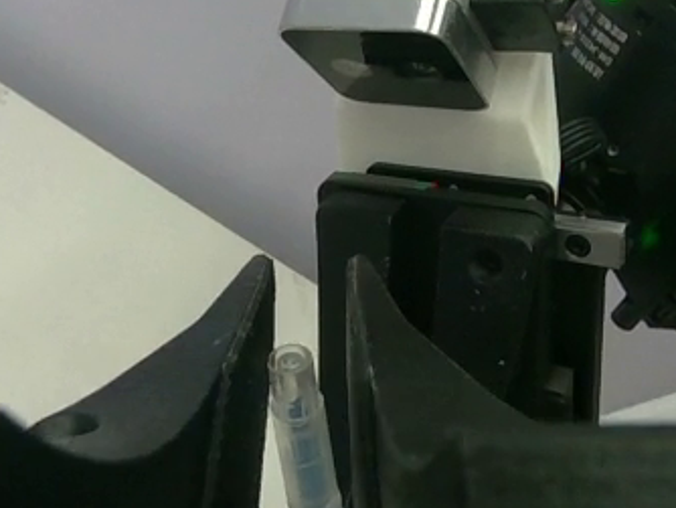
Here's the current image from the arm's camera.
2 meters — is the surface at column 67, row 33 closer than that to the camera? Return a boolean.
true
Straight-line distance, the surface at column 108, row 189 to the surface at column 211, row 69?
Roughly 0.144 meters.
The surface at column 511, row 359 and the surface at column 211, row 69: which one is nearer to the camera?
Looks like the surface at column 511, row 359.
Judging by depth only, is the surface at column 488, row 13 nearer to the viewer than the surface at column 108, row 189? Return a boolean.
true
Please determine how far apart the surface at column 67, row 33 and the surface at column 86, row 173 are.
Best guess: 0.148 meters.
What's the depth of the surface at column 535, row 262 in this frame?
I'd say 0.174 meters.
i need the depth for the surface at column 86, row 173
About 0.715 meters.
